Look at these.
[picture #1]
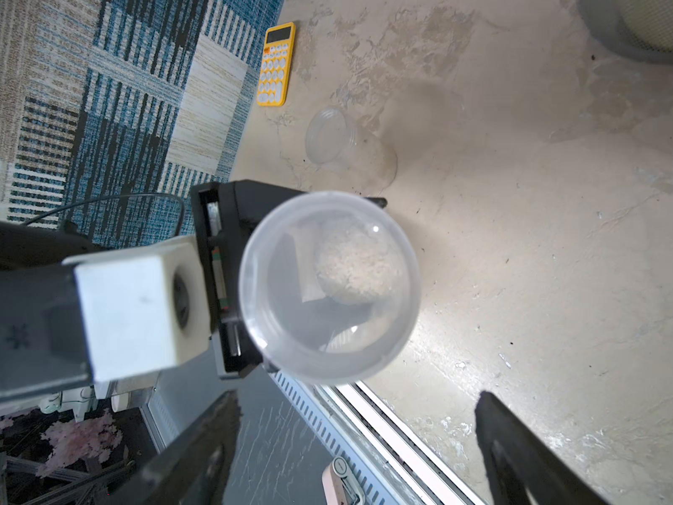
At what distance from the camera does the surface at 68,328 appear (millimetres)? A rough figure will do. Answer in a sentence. Relative to the camera, the surface at 68,328 sits at a depth of 76 millimetres.
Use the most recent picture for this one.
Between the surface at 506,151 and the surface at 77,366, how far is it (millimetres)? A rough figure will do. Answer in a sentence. The surface at 506,151 lies at a distance from the surface at 77,366 of about 376 millimetres.
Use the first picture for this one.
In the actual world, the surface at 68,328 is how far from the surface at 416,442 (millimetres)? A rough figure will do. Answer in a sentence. The segment joining the surface at 68,328 and the surface at 416,442 has a length of 398 millimetres.
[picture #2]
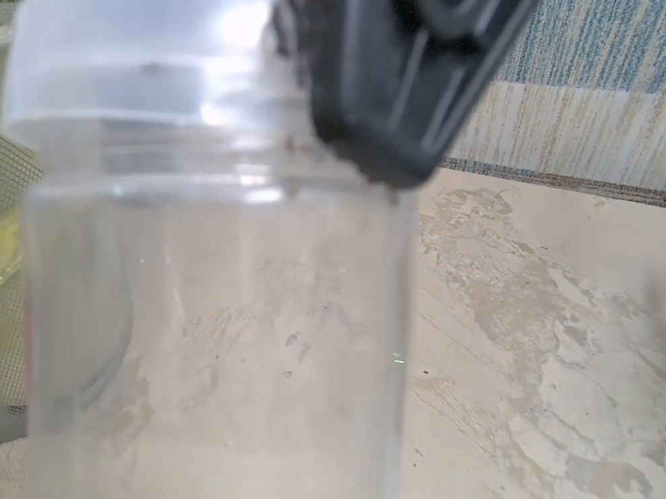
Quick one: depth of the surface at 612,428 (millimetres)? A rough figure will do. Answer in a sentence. The distance from the camera to the surface at 612,428 is 385 millimetres.
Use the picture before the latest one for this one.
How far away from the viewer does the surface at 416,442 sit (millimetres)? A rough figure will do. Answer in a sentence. From the look of it, the surface at 416,442 is 365 millimetres from the camera.
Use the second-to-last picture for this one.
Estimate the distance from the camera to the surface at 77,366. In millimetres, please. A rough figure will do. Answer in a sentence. Looking through the camera, the surface at 77,366 is about 76 millimetres away.
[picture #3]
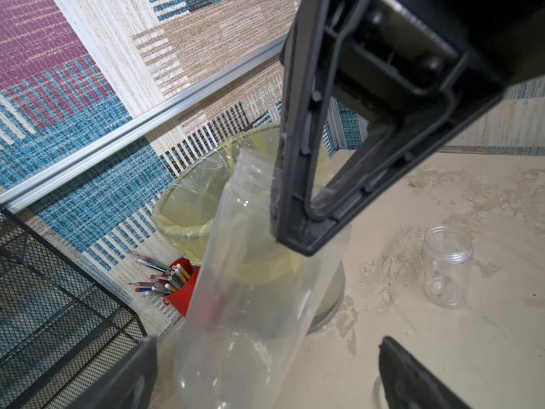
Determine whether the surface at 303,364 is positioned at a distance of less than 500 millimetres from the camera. yes
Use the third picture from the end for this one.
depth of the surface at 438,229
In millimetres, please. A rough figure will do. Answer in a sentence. Seen from the camera, the surface at 438,229 lies at a depth of 358 millimetres.
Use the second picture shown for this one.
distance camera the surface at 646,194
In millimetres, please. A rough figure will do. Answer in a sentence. The surface at 646,194 lies at roughly 647 millimetres from the camera.
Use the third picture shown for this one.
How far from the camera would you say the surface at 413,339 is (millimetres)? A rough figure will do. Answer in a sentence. The surface at 413,339 sits 342 millimetres from the camera.
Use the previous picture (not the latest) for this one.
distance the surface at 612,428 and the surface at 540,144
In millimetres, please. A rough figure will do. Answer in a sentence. The vector from the surface at 612,428 to the surface at 540,144 has a length of 381 millimetres.
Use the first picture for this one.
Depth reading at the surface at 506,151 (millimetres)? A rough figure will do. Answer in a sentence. The camera is separated from the surface at 506,151 by 311 millimetres.
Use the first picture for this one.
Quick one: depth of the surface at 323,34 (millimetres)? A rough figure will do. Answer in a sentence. The surface at 323,34 has a depth from the camera of 507 millimetres.
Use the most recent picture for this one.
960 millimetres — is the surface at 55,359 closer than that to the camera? yes
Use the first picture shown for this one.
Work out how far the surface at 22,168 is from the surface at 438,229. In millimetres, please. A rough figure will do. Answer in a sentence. The surface at 22,168 and the surface at 438,229 sit about 683 millimetres from each other.
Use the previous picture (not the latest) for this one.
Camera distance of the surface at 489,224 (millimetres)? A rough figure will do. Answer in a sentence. Along the camera's viewing axis, the surface at 489,224 is 548 millimetres out.
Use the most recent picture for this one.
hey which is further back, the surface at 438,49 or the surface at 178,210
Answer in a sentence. For the surface at 438,49 versus the surface at 178,210, the deeper object is the surface at 178,210.
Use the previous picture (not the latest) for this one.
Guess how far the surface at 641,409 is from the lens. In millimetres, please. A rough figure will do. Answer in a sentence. The estimated depth of the surface at 641,409 from the camera is 398 millimetres.
